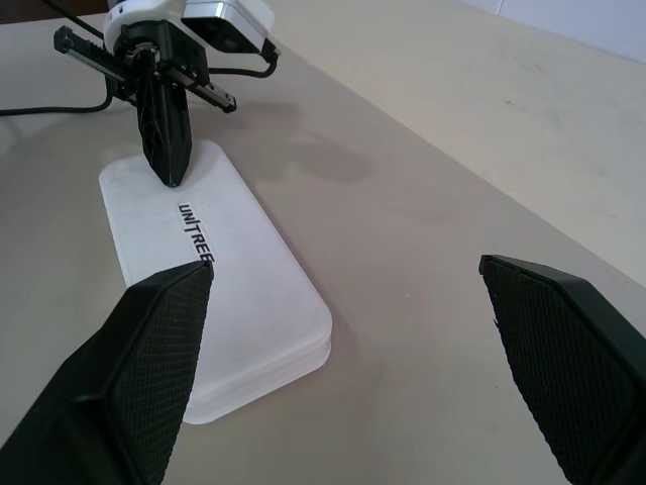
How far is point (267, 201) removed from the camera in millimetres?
288

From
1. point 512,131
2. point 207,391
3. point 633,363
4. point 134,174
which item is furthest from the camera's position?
point 512,131

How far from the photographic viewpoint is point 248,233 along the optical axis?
246mm

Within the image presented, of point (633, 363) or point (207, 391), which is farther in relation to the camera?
point (207, 391)

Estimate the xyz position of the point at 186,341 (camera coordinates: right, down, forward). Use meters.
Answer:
(-0.027, 0.020, 0.082)

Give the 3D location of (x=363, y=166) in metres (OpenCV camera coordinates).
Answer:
(0.039, -0.062, 0.321)

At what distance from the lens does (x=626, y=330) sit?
2.49 inches

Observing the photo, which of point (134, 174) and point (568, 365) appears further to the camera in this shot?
point (134, 174)

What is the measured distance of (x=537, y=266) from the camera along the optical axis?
0.283 ft

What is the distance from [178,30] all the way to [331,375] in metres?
0.232

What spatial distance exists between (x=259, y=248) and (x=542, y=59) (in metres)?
0.479

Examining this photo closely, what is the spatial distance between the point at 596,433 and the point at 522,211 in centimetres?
26.1

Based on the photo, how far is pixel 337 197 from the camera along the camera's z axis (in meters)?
0.291

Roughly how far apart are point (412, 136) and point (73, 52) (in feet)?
0.873

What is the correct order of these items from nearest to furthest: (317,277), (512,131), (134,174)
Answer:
(317,277)
(134,174)
(512,131)

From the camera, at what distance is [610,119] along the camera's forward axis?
0.393 meters

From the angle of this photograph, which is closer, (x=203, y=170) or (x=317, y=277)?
(x=317, y=277)

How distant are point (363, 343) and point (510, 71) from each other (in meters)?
0.427

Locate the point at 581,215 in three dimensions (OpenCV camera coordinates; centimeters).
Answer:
(19.8, -2.0, 29.1)

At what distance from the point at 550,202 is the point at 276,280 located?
0.226 meters

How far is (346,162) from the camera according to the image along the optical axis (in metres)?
0.323

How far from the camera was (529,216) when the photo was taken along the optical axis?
28.9 cm

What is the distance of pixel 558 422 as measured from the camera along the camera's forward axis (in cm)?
7.1
